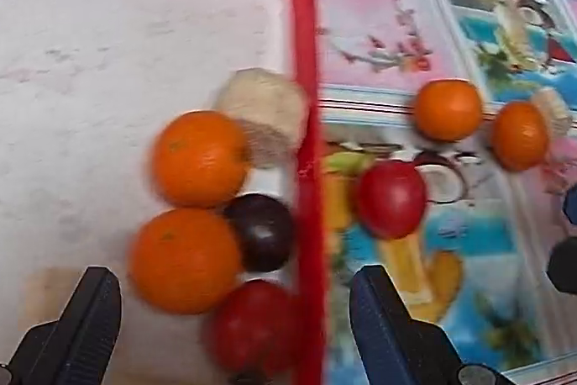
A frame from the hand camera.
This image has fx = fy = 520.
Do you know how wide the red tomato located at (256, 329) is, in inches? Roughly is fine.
approximately 1 in

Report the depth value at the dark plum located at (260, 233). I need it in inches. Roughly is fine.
approximately 7 in

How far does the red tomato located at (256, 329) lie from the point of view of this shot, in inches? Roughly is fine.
approximately 6 in

